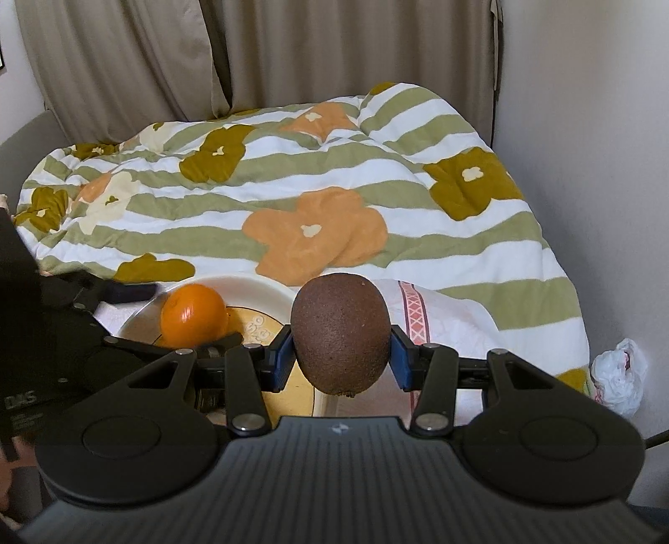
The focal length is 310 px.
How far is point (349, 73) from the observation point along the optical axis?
1.05m

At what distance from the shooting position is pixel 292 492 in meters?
0.04

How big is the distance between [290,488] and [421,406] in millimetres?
36

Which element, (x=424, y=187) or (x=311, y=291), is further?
(x=424, y=187)

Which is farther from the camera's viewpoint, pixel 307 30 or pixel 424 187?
pixel 307 30

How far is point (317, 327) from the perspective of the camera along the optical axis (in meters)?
0.12

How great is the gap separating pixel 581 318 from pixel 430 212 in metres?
0.34

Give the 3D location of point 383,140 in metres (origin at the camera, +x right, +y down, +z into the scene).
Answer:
(0.126, -0.344, 0.848)

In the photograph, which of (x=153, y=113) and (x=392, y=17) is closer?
(x=392, y=17)

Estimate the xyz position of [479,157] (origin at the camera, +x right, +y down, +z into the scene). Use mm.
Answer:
(335, -245, 667)

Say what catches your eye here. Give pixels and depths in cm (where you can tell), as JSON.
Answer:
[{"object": "white plastic bag", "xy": [619, 377]}, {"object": "orange", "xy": [192, 314], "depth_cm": 21.1}, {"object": "striped floral quilt", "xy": [314, 234], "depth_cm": 58.2}, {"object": "white wall", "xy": [586, 126], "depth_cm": 52.2}, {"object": "brown kiwi", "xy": [339, 318], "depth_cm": 12.4}]

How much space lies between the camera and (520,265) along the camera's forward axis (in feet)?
1.40

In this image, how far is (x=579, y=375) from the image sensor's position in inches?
12.65

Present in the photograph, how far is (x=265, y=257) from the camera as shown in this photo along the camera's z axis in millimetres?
562

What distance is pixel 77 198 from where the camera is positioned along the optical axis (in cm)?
83.6

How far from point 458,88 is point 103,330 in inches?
51.36

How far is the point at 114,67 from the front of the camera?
0.91 meters

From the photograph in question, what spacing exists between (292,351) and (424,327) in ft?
0.45
